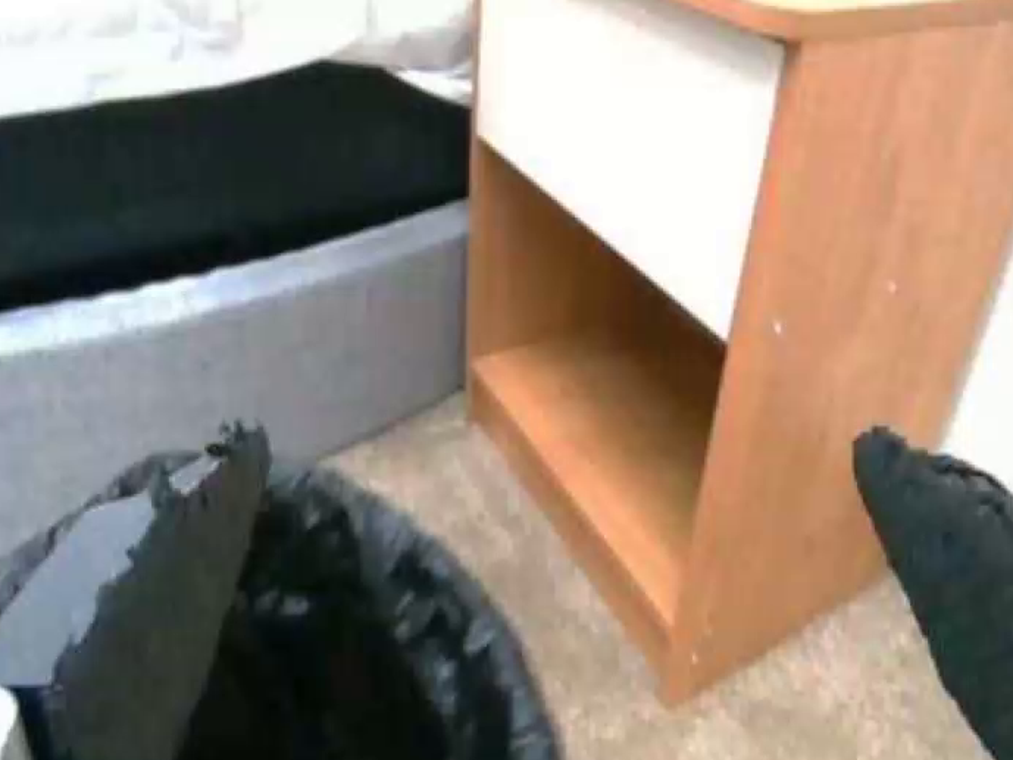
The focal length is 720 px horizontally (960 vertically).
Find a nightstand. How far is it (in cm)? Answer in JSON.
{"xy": [752, 175], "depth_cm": 44.8}
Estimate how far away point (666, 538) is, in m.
0.690
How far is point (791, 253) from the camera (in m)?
0.487
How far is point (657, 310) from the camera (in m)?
0.957
